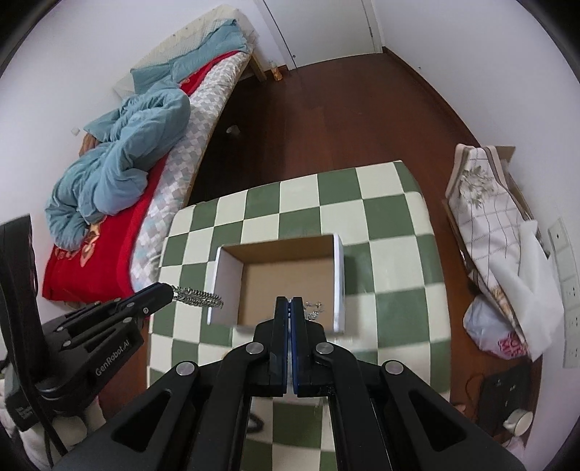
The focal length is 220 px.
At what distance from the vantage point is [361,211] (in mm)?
356

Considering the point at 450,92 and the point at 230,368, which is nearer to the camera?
the point at 230,368

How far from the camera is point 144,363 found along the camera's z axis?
91.0cm

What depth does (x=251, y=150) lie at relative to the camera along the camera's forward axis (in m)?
1.253

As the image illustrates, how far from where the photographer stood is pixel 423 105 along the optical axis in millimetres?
970

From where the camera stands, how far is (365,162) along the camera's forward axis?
0.941m

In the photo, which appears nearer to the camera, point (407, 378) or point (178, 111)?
point (407, 378)

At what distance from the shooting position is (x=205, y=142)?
0.752m

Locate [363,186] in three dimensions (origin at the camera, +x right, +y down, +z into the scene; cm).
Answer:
(13.3, -10.6, 37.3)

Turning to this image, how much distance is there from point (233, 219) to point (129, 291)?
35.8 centimetres

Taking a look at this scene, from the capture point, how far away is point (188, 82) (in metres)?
1.098

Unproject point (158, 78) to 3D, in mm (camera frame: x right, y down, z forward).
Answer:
(-1274, -1638, 1438)

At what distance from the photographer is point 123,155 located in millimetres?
450

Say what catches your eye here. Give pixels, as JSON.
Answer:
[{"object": "thick silver chain", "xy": [197, 296]}]

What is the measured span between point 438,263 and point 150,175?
2.625ft

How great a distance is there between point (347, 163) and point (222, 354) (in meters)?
0.931

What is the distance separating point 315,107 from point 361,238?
4.151 feet

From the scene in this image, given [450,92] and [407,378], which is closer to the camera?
[407,378]
